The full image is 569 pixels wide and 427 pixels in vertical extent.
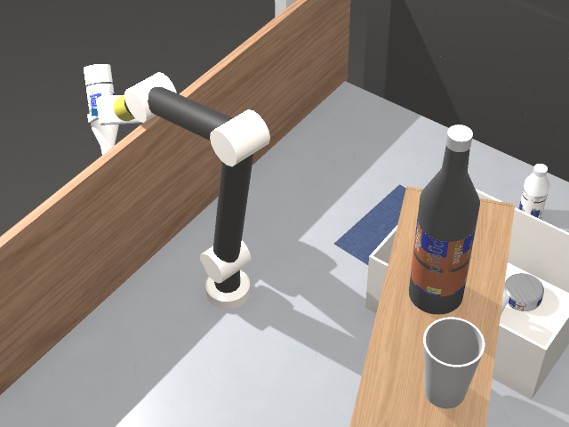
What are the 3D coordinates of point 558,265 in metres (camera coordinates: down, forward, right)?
(0.113, 2.188, 0.594)

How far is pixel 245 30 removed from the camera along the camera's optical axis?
13.839ft

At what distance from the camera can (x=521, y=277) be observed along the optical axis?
2.21 meters

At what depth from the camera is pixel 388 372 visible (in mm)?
1327

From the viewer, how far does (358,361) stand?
210.9 centimetres

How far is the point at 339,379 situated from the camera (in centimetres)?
207.9

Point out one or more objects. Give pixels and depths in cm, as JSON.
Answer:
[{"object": "bottle", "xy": [445, 229], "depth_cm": 126.7}]

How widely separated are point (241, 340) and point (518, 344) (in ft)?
1.90

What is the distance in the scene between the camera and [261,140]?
1817 mm

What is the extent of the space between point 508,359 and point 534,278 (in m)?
0.27

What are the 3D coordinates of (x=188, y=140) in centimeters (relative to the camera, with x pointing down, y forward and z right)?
(-16.2, 222.6, -21.0)

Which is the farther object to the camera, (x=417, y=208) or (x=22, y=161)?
(x=22, y=161)

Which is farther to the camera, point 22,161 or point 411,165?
point 22,161

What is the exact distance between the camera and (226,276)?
6.969 ft

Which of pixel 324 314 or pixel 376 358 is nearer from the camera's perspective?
pixel 376 358

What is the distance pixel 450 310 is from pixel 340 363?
0.75 m

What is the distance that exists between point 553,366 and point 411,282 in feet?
2.70

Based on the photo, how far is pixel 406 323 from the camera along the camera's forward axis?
1.38 meters
